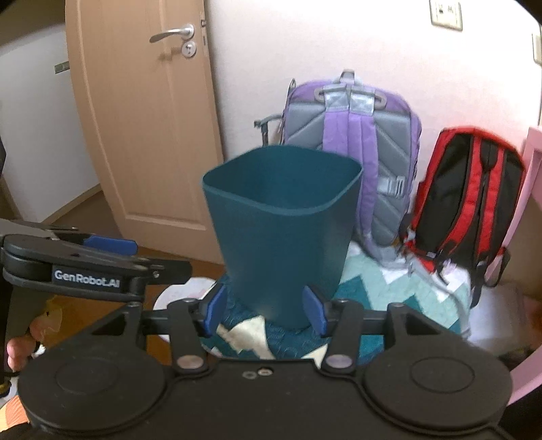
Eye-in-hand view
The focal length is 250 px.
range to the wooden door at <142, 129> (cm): 85.4
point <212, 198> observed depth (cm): 36.1
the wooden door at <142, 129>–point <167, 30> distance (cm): 41.8
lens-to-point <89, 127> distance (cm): 91.8
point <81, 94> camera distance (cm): 81.1
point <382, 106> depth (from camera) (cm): 41.7
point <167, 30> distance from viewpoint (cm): 54.4
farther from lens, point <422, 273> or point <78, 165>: point <78, 165>
